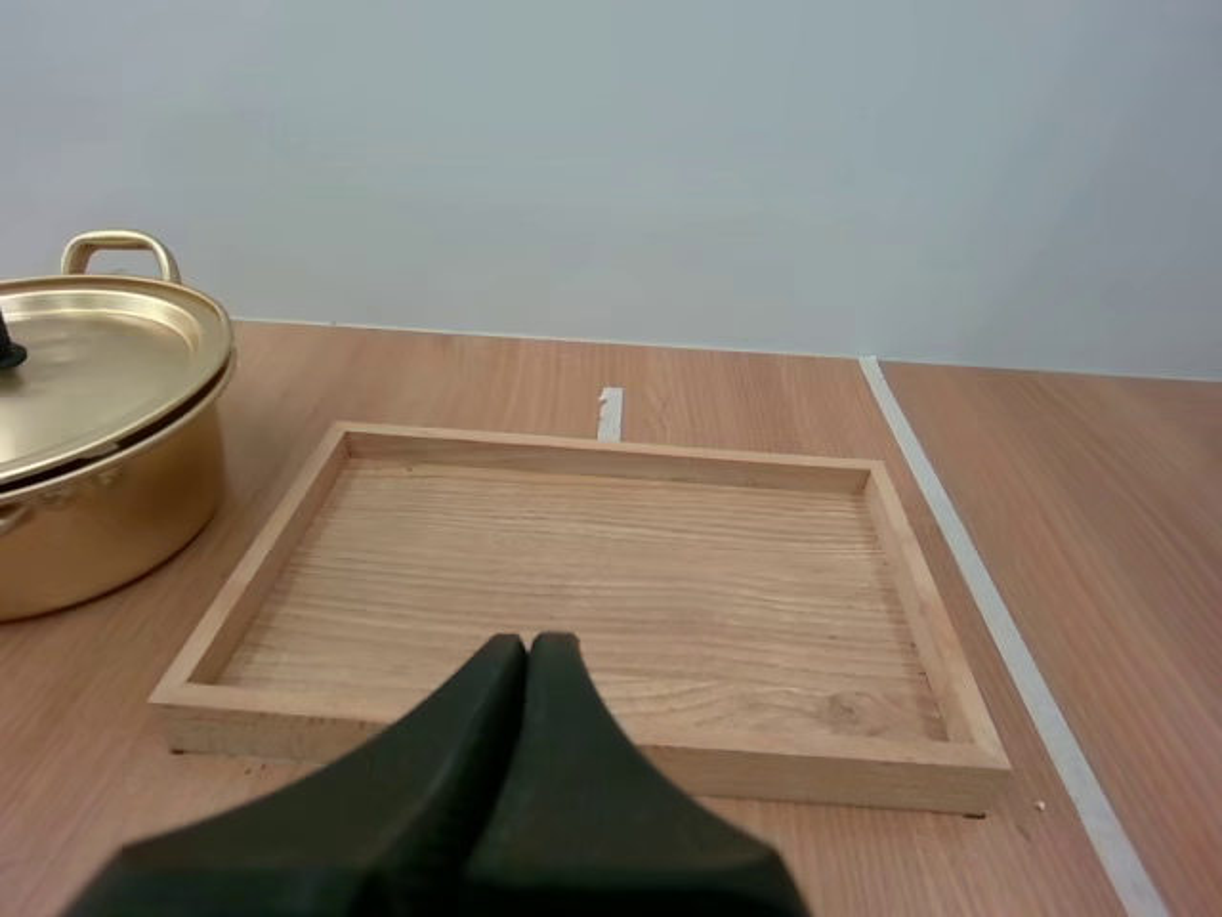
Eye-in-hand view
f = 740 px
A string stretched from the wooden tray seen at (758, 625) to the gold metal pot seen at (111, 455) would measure 23.7 centimeters.
